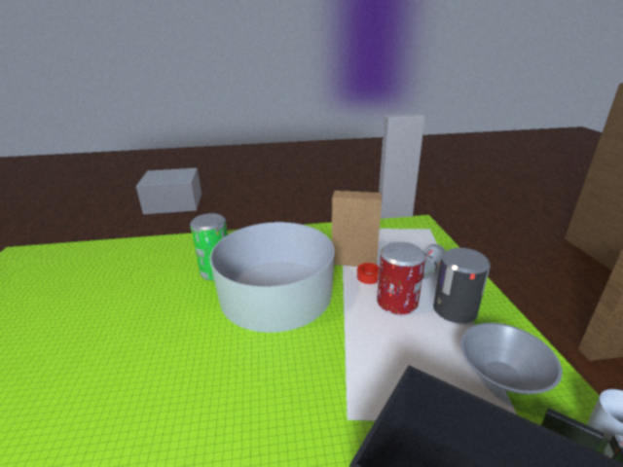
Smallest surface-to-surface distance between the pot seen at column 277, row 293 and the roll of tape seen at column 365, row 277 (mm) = 57
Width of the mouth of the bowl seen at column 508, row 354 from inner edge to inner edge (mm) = 119
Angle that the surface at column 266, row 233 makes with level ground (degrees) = 88
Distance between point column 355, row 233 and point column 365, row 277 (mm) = 91
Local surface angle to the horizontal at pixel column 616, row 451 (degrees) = 89
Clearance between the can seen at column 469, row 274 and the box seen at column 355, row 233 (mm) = 143
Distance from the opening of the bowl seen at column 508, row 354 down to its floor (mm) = 39
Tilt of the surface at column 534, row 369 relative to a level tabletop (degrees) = 45
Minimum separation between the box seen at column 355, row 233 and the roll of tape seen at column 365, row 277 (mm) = 9
